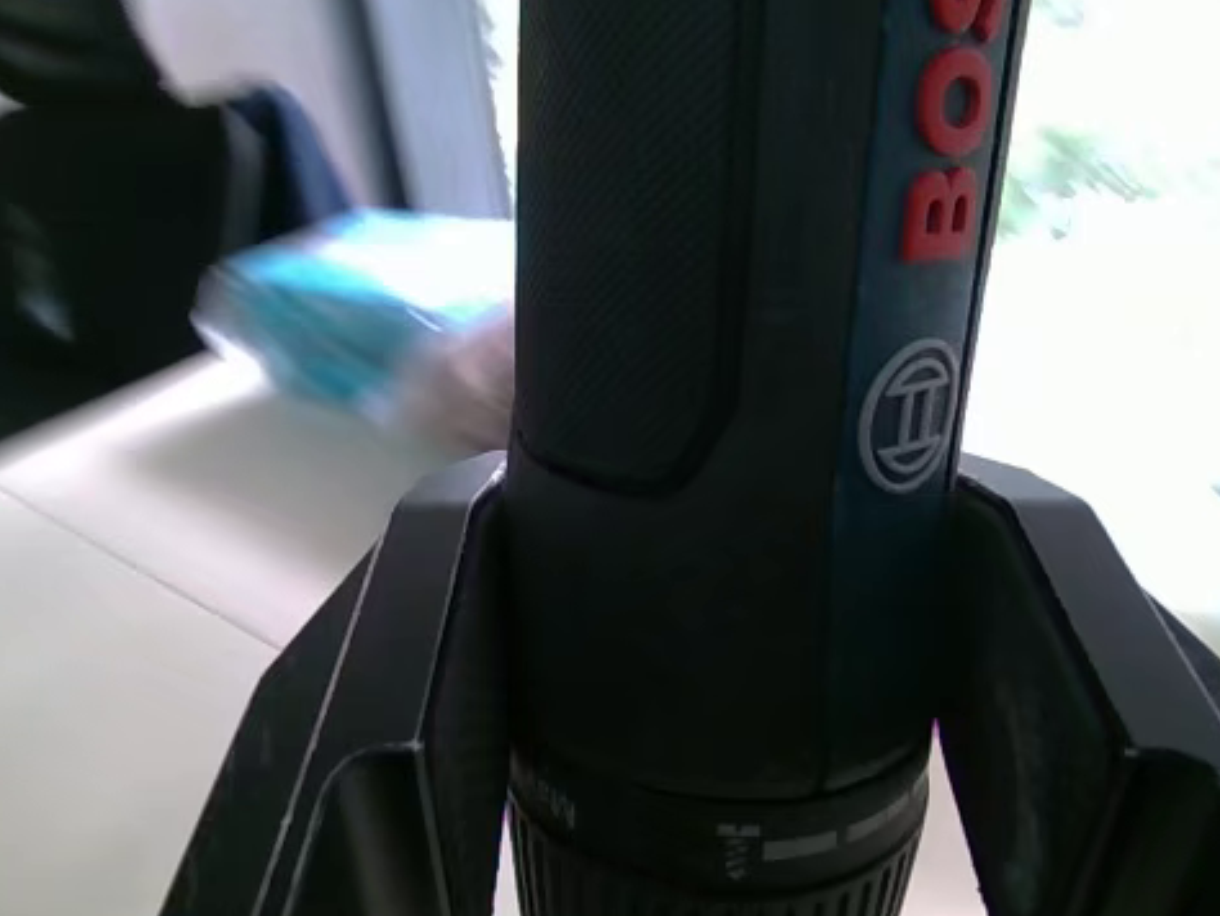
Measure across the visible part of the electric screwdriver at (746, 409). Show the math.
Physical size: about 3.4 cm
Endpoints: (515, 402), (961, 416)
Size in pixels = sqrt((961 - 515)^2 + (416 - 402)^2) = 446 px
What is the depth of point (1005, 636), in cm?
7.1
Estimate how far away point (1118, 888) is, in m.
0.061
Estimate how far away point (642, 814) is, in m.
0.079
